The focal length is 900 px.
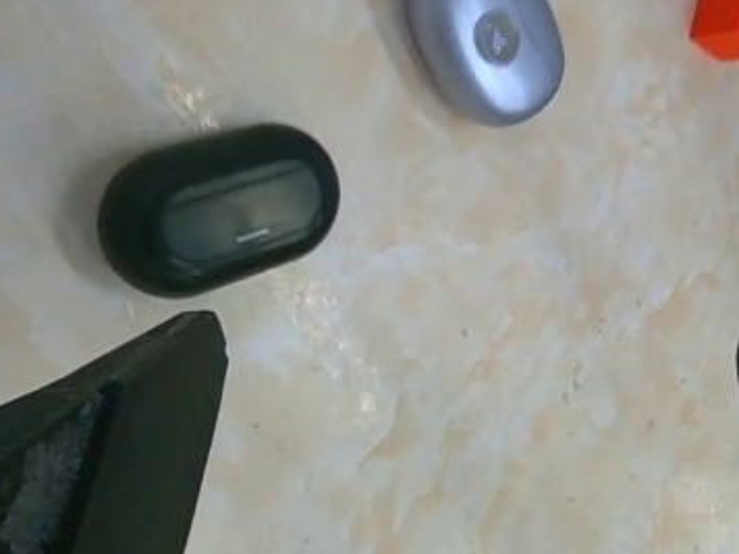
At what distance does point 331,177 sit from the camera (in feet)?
0.83

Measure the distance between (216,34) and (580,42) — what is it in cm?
14.7

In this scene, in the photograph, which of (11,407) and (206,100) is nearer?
(11,407)

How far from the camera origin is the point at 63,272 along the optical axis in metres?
0.24

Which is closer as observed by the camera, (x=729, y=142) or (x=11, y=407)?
(x=11, y=407)

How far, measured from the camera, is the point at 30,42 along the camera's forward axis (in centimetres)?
23.1

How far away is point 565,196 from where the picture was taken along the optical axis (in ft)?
1.10

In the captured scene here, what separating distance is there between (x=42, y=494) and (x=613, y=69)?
0.982ft

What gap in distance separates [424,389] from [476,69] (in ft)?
0.35

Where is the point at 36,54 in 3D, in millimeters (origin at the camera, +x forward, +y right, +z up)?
(232, -82, 56)

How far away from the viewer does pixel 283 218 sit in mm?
245

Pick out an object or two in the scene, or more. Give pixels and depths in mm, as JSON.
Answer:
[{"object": "glossy black oval charging case", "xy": [214, 210], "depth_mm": 234}]

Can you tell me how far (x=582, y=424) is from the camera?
1.143ft

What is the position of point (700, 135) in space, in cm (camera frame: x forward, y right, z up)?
(37.7, 14.5, 6.2)

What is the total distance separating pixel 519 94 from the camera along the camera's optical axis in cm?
28.6

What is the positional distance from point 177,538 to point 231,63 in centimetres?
15.9

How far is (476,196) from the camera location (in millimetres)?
311

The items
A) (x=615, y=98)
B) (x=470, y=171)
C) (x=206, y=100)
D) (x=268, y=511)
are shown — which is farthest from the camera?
(x=615, y=98)
